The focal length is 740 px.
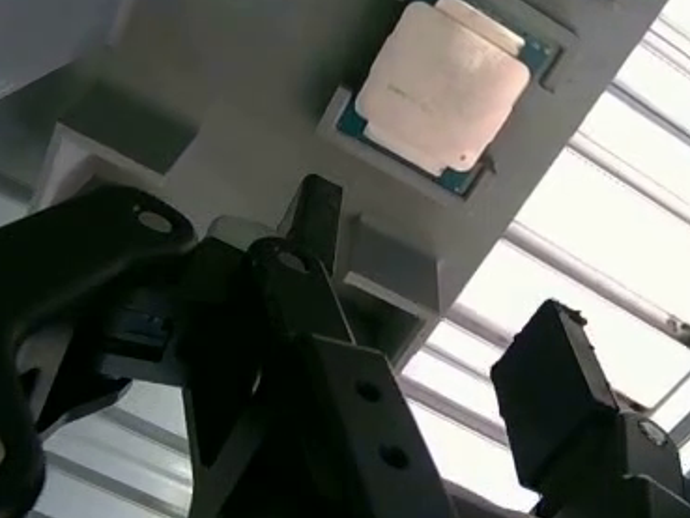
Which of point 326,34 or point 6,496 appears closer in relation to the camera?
point 6,496

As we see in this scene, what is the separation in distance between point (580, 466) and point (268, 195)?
0.167m

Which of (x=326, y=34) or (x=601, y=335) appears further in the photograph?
(x=601, y=335)

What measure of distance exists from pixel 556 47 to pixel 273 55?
87mm

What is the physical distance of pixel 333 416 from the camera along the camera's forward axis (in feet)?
0.260

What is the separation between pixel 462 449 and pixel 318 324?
23.3cm

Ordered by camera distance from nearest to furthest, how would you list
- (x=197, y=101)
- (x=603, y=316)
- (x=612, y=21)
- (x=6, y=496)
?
(x=6, y=496), (x=612, y=21), (x=197, y=101), (x=603, y=316)

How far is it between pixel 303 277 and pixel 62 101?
177 millimetres

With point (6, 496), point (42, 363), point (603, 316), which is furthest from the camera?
point (603, 316)

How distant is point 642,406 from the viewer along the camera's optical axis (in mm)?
297

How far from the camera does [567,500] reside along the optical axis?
0.365 ft

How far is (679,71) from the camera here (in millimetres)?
239

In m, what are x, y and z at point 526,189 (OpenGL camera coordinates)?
(0.062, 0.024, -0.253)

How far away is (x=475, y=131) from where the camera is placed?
23.0cm

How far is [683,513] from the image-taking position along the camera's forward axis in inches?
3.57

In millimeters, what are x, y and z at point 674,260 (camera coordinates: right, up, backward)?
(122, -1, -268)

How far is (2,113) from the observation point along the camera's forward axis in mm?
256

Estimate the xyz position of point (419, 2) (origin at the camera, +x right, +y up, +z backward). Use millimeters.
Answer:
(22, 73, -215)

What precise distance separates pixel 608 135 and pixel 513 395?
13.8 cm

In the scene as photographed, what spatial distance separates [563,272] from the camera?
0.896 ft

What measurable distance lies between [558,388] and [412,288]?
11.0 cm

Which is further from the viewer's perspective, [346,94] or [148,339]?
[346,94]

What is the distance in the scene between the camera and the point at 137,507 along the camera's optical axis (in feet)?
1.125
